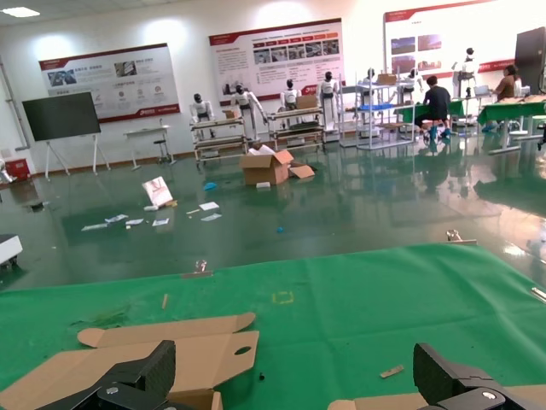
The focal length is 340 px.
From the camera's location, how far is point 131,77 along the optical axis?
6048mm

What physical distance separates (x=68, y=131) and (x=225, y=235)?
4503mm

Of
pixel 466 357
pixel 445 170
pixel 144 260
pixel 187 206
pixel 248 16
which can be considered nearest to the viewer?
pixel 466 357

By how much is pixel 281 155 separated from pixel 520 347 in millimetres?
4084

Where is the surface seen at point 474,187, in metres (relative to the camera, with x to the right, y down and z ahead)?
(2.242, -0.220, 3.720)

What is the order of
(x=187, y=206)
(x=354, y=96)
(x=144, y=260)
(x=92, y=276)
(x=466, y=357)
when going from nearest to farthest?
(x=466, y=357)
(x=92, y=276)
(x=144, y=260)
(x=187, y=206)
(x=354, y=96)

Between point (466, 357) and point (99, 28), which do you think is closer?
point (466, 357)

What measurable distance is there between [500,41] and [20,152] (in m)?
8.62

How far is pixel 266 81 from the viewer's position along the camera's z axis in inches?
257.90

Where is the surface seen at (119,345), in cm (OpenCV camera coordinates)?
(-25.5, 22.7, 54.5)

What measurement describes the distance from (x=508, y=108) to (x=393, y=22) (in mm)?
2789

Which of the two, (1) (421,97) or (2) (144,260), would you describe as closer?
(2) (144,260)

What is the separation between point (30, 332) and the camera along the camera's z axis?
24.30 inches

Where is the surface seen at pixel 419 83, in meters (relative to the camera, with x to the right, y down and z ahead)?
(2.635, -2.257, 6.056)

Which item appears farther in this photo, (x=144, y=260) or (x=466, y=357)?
(x=144, y=260)

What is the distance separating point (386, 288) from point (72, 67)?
22.817 feet

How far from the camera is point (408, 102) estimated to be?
20.181 ft

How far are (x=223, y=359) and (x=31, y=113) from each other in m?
6.91

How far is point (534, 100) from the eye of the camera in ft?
12.86

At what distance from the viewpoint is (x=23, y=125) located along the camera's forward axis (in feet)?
19.36

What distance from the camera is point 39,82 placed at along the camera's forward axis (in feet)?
19.08

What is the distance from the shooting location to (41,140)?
5877 mm

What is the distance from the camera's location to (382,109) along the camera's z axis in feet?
20.29
